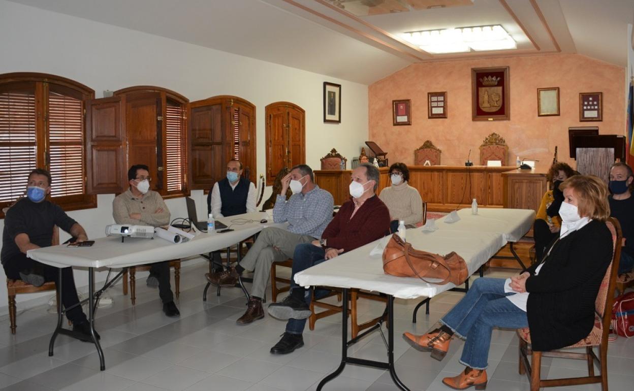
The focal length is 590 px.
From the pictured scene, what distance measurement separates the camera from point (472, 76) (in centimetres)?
1190

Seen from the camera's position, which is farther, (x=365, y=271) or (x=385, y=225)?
(x=385, y=225)

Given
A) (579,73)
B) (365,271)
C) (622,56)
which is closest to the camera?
(365,271)

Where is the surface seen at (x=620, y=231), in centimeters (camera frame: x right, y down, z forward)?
(157, 19, 304)

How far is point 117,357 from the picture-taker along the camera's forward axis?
4.16 meters

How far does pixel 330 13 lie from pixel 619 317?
202 inches

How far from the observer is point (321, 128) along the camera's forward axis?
36.2 ft

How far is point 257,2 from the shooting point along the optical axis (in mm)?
6812

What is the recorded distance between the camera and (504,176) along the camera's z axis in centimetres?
809

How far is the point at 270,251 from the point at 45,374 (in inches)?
75.2

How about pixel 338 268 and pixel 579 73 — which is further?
pixel 579 73

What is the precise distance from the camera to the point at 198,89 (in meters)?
7.69

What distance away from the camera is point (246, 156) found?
27.1 feet

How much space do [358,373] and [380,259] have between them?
0.77 m

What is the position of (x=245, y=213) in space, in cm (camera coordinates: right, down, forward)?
(-84, 20, 684)

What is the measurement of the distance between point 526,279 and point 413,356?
50.4 inches

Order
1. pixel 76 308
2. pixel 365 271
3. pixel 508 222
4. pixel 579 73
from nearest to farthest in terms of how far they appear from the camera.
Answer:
pixel 365 271 < pixel 76 308 < pixel 508 222 < pixel 579 73

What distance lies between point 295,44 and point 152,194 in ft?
13.3

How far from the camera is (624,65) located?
406 inches

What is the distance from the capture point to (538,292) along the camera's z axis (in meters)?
3.06

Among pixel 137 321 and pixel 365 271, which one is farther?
pixel 137 321

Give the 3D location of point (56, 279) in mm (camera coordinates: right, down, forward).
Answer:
(-2000, 642, 4504)

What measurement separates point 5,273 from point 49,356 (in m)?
1.33
